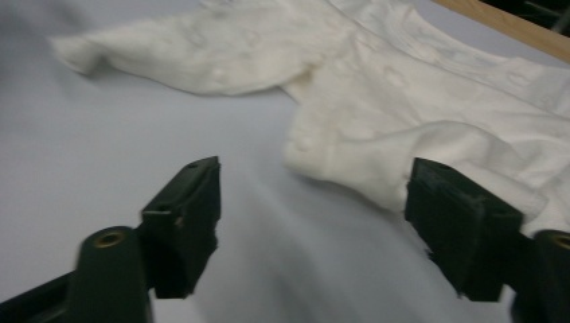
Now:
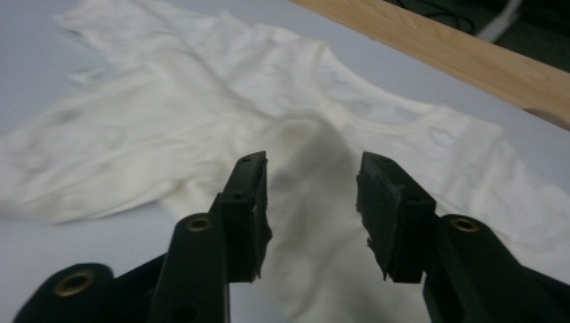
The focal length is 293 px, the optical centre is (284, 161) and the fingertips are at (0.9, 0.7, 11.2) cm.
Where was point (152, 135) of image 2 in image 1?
[281, 40]
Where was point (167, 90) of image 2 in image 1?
[291, 14]
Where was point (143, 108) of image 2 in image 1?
[273, 22]
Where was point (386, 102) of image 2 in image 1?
[467, 52]
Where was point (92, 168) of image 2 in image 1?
[236, 54]
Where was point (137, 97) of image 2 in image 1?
[267, 15]
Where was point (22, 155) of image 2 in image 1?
[189, 32]
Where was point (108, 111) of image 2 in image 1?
[247, 18]
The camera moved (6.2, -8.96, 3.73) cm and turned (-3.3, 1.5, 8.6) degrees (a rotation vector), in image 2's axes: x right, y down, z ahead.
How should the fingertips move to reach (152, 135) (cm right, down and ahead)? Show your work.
In image 1: (281, 40)
Lens distortion: small
Without the rotation = (281, 40) rotated by (3.3, -1.5, -8.6) degrees = (253, 22)
Parallax in y = 22 - 135 = -113 px
Pixels from centre = 22 - 161 = -139 px
Depth = (focal length * move down - pixels from centre * move ahead) / parallax = (293 * (-8.96) - (-139) * 3.73) / (-113) = (-2625.28 - (-518.47)) / (-113) = -2106.81 / (-113) = 18.6 cm
Right of the camera = (x - centre x) * depth / focal length = (152 - 284) * 18.6 / 293 = -8.4 cm
Down from the camera = (y - centre y) * depth / focal length = (135 - 161) * 18.6 / 293 = -1.7 cm
Offset = (right, down, depth) - fingertips = (-8.4, -1.7, 18.6) - (0.9, 0.7, 11.2) = (-9.3, -2.4, 7.4) cm
Between the fingers? no
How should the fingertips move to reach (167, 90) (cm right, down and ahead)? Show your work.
In image 1: (291, 14)
Lens distortion: small
Without the rotation = (291, 14) rotated by (3.3, -1.5, -8.6) degrees = (259, -7)
Parallax in y = -7 - 90 = -97 px
Pixels from centre = -7 - 161 = -168 px
Depth = (focal length * move down - pixels from centre * move ahead) / parallax = (293 * (-8.96) - (-168) * 3.73) / (-97) = (-2625.28 - (-626.64)) / (-97) = -1998.64 / (-97) = 20.6 cm
Right of the camera = (x - centre x) * depth / focal length = (167 - 284) * 20.6 / 293 = -8.2 cm
Down from the camera = (y - centre y) * depth / focal length = (90 - 161) * 20.6 / 293 = -5.0 cm
Offset = (right, down, depth) - fingertips = (-8.2, -5.0, 20.6) - (0.9, 0.7, 11.2) = (-9.1, -5.7, 9.4) cm
Between the fingers? no
